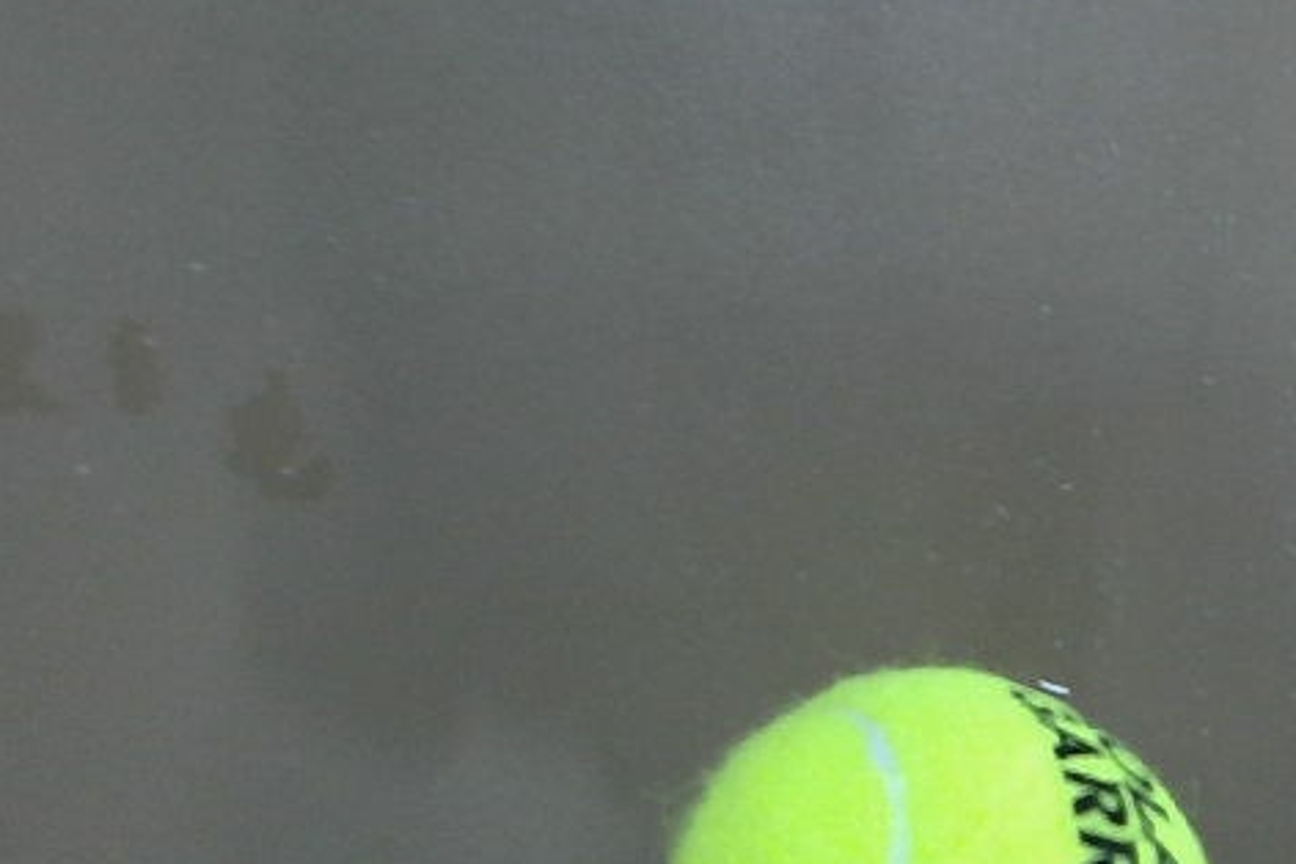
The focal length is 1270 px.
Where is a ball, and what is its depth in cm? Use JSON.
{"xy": [917, 799], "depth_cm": 13.2}
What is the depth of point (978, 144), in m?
0.231
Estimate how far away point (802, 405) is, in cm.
22.4
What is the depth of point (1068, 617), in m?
0.221
